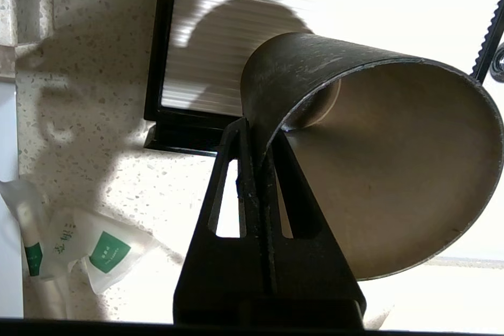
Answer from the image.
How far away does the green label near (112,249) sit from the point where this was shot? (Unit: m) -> 0.283m from the camera.
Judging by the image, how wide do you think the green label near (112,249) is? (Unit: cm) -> Around 2.4cm, I'd say.
